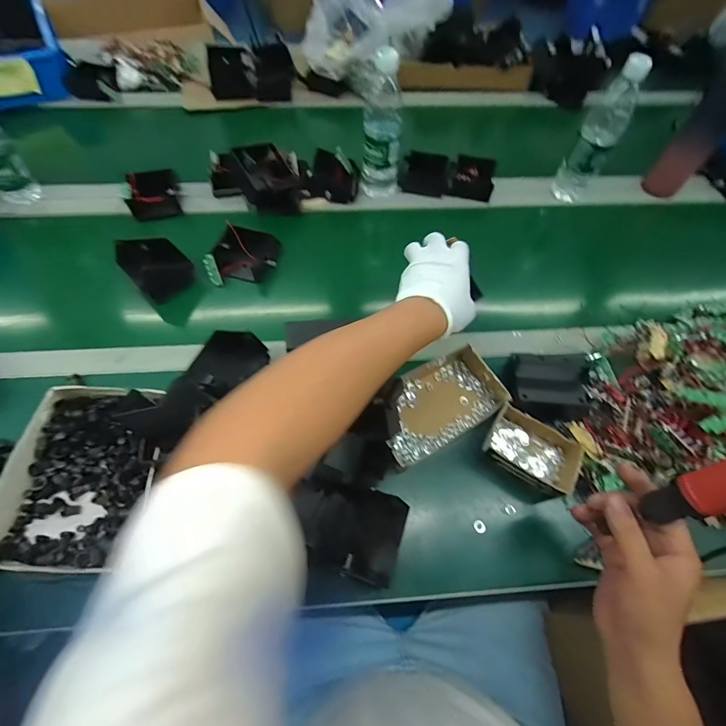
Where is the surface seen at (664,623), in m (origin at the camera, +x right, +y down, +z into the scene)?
(0.242, 0.209, 0.296)

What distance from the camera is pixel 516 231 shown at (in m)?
0.879

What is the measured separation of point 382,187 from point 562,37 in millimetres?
823

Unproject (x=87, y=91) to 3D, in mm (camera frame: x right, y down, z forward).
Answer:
(-624, -614, 838)

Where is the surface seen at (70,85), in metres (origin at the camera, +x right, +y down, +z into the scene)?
(-0.647, -0.614, 0.819)

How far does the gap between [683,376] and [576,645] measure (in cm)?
38.7

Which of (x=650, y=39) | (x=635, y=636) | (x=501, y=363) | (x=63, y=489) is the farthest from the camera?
(x=650, y=39)

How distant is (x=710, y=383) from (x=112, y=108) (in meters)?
1.247

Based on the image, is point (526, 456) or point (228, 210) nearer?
point (526, 456)

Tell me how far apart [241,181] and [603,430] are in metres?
0.658

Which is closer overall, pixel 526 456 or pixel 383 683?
pixel 383 683

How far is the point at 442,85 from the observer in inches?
36.59

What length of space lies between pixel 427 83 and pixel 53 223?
3.054 feet

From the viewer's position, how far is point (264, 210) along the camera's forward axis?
2.306 ft

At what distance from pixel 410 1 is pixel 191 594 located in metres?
1.131

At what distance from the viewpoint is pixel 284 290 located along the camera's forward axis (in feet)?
2.855

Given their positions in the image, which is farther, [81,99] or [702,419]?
[81,99]

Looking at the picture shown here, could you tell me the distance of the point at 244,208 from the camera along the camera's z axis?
0.695 meters

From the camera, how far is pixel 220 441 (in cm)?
23.4

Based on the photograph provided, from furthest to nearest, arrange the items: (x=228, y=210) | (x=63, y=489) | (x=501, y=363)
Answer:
(x=228, y=210)
(x=501, y=363)
(x=63, y=489)

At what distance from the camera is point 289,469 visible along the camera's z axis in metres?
0.245

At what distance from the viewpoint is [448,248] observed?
0.465 meters

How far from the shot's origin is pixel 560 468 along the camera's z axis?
46.7cm
